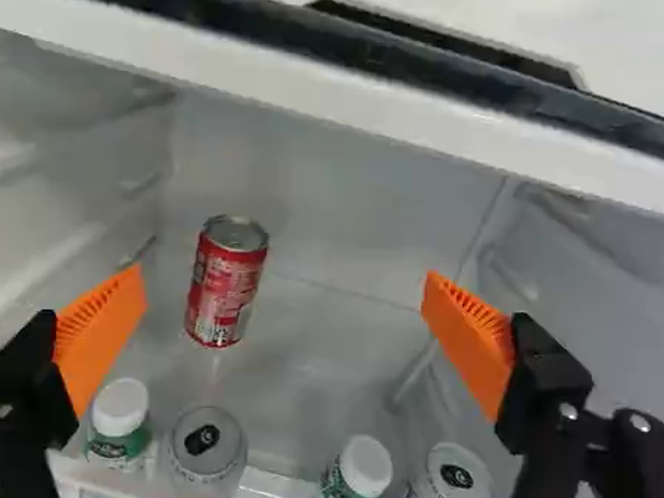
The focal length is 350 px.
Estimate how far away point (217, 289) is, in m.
0.28
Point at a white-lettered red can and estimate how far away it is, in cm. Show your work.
Pixel: (224, 285)
Edges: (207, 346), (240, 217)
Span in pixels = sqrt((240 - 207)^2 + (346 - 217)^2) = 133 px
Real span: about 11.3 cm
Distance from the camera = focal length * real span / span in pixels = 350 * 11.3 / 133 = 29.7 cm
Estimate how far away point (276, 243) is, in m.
0.43
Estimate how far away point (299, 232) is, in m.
0.43
